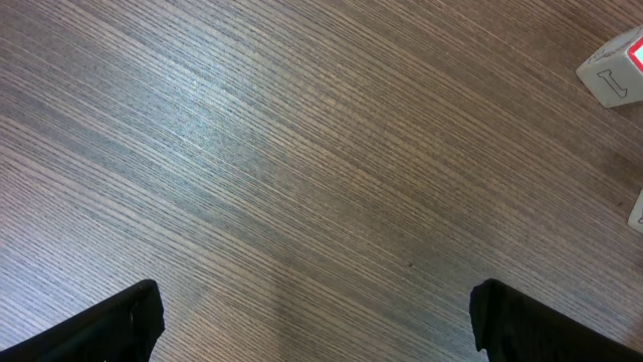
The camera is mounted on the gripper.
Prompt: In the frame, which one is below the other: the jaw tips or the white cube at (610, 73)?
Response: The jaw tips

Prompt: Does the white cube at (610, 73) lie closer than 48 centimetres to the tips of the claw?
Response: Yes

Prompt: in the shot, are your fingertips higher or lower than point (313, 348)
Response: Higher

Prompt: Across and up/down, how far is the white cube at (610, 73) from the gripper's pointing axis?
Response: Right: 15.8 centimetres, then up: 4.8 centimetres

